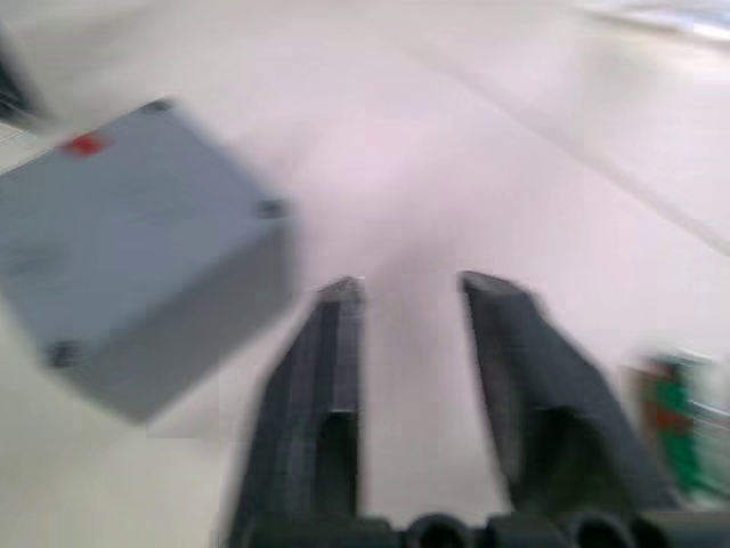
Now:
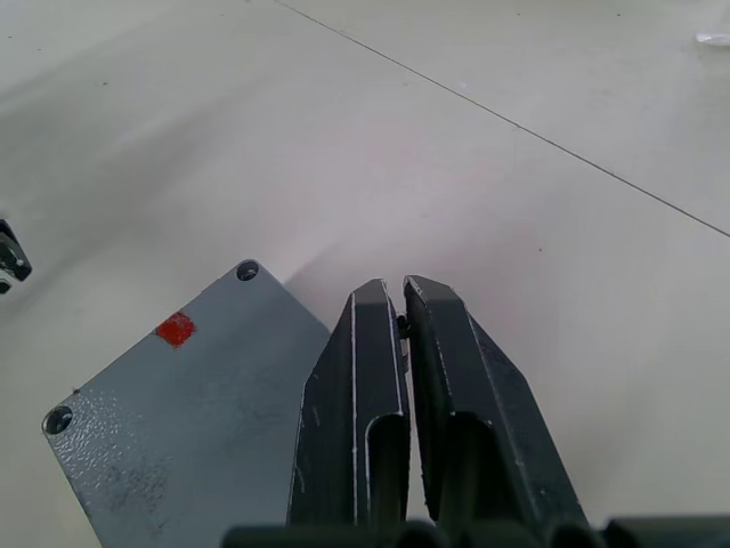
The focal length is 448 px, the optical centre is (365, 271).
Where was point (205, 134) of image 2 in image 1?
[109, 16]
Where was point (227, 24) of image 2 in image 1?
out of view
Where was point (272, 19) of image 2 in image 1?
out of view
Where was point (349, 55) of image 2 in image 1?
out of view
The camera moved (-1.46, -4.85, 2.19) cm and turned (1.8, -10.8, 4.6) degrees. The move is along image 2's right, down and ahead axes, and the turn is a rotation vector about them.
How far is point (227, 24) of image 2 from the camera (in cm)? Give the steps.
Same point in image 1: out of view, so can't triangulate
Depth by eye ≈ 33.3 cm
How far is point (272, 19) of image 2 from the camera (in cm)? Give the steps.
Same point in image 1: out of view, so can't triangulate
Depth by eye ≈ 32.8 cm
